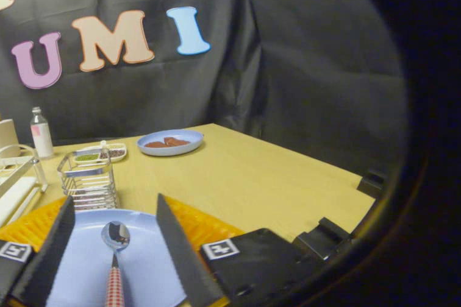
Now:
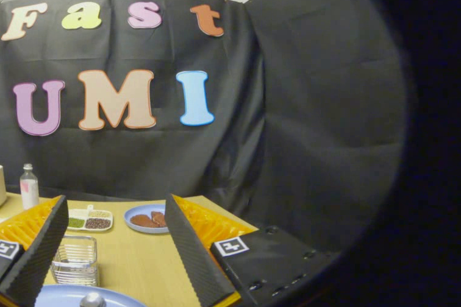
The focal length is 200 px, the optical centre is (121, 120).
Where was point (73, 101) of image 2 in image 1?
[71, 48]
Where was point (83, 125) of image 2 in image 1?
[84, 67]
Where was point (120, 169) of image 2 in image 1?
[128, 106]
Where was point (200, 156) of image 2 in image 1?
[204, 84]
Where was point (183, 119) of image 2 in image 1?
[180, 49]
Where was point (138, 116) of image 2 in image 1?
[136, 51]
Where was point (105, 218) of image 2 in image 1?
[118, 149]
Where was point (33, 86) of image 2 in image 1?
[30, 43]
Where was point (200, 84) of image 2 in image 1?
[191, 18]
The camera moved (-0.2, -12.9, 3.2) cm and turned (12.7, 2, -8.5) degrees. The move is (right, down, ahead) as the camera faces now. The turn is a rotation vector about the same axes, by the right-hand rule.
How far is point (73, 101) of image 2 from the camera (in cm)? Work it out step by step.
Same point in image 1: (71, 48)
Lens distortion: too large to triangulate
Estimated depth ~ 98.3 cm
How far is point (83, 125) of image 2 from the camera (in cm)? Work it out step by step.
Same point in image 1: (84, 67)
Lens distortion: too large to triangulate
Estimated depth ~ 96.5 cm
